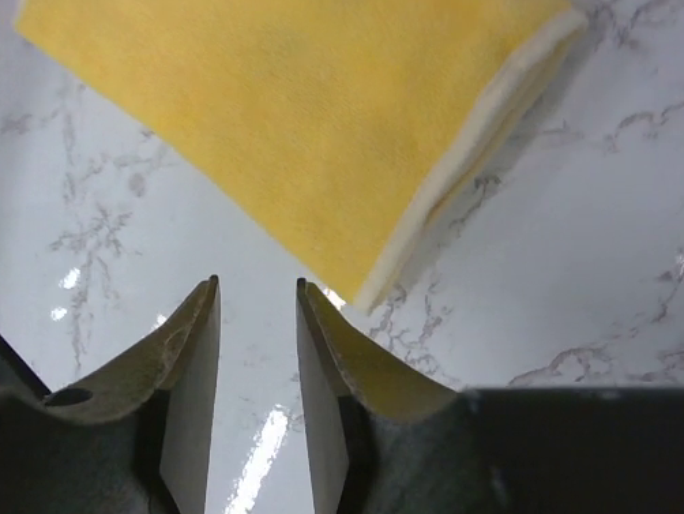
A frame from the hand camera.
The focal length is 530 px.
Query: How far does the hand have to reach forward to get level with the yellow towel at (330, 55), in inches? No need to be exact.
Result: The yellow towel at (330, 55): 4 in.
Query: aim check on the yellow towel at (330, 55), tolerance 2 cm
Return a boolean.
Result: False
